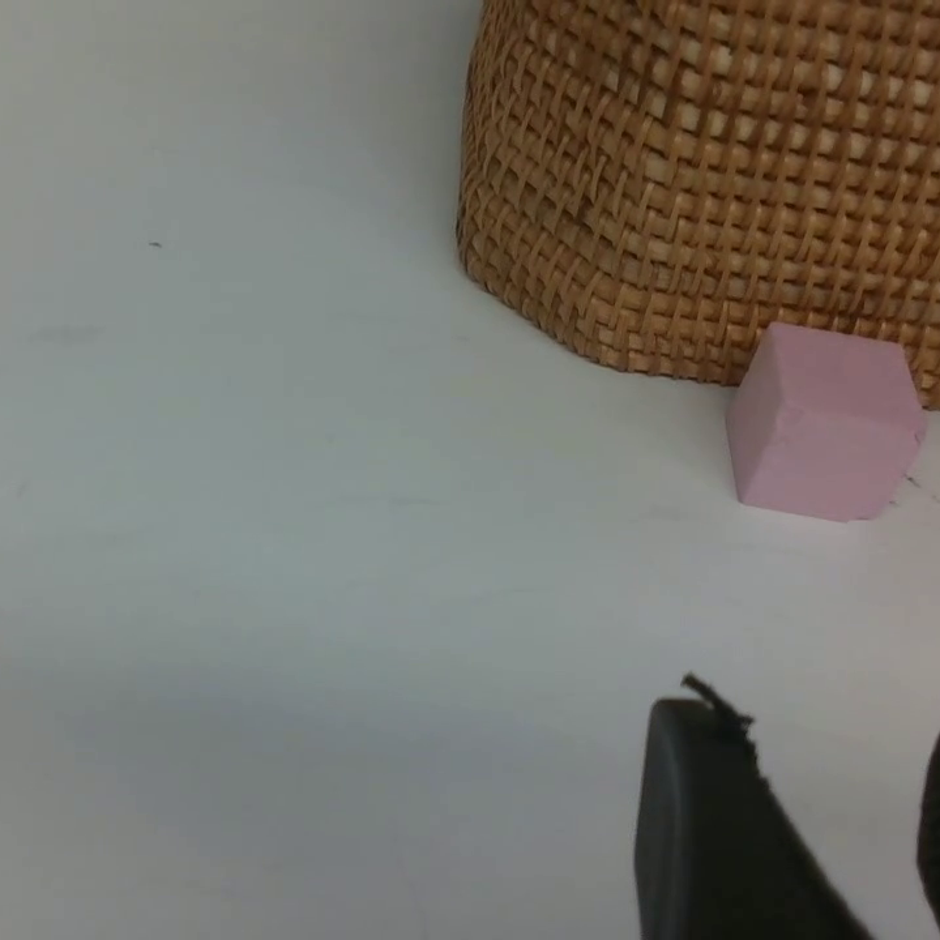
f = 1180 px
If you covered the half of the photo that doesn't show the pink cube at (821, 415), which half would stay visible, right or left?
Right
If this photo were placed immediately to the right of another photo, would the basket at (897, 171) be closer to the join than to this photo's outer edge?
No
